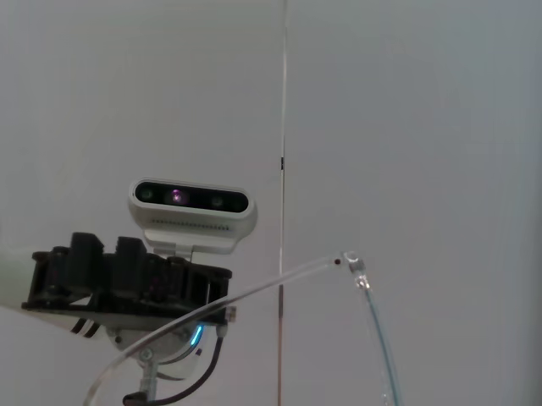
Q: How far away from the viewer does the surface at (506,353) sit, in centimetres?
A: 70.7 cm
Q: How far away does the surface at (90,85) sit from the point where this was shot, in centimetres?
A: 64.4 cm
Q: The surface at (411,236): less than 40 cm from camera?
A: no
Q: What's the camera's distance to the surface at (273,203), in centimetres?
A: 67.1 cm
Q: The surface at (415,46) is how far from the camera, in centimetres?
A: 66.1 cm
Q: Depth to the surface at (288,254), please. I need it in centimetres.
A: 68.2 cm
Q: What is the depth value of the surface at (430,381), in centimetres?
A: 71.6 cm
Q: Between the surface at (273,203) and the surface at (415,46), what's the distance, in centimetres?
A: 27.0 cm
